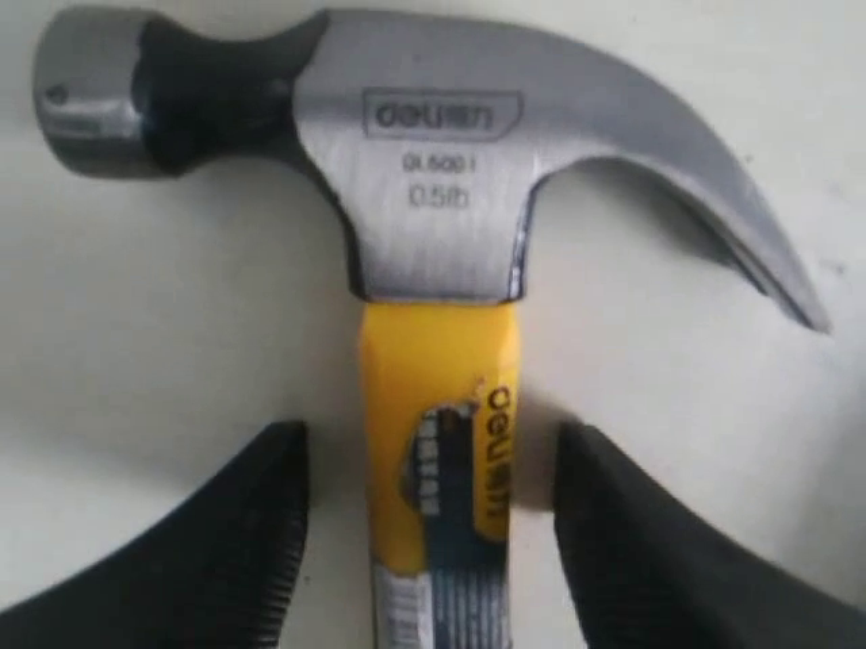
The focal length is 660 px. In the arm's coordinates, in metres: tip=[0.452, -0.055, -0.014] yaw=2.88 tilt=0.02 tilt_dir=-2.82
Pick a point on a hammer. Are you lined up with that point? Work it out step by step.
Hammer: at (433, 258)
Where the gripper would land: (439, 471)
Offset right in the picture ≈ -0.002 m
Offset up in the picture ≈ 0.045 m
Picture right, in the arm's axes = (cos(yaw), sin(yaw)) = (cos(2.88), sin(2.88)) = (-0.966, 0.259)
Picture up, in the arm's axes = (-sin(yaw), cos(yaw)) = (-0.259, -0.966)
Move = offset right × picture right + offset up × picture up = -0.002 × (-0.966, 0.259) + 0.045 × (-0.259, -0.966) = (-0.010, -0.044) m
Goal = tip + move = (0.452, -0.055) + (-0.010, -0.044) = (0.442, -0.099) m
Distance to move = √((-0.010)² + (-0.044)²) = 0.045 m
Lined up (within 0.02 m)? 0.045 ≥ 0.02, so no
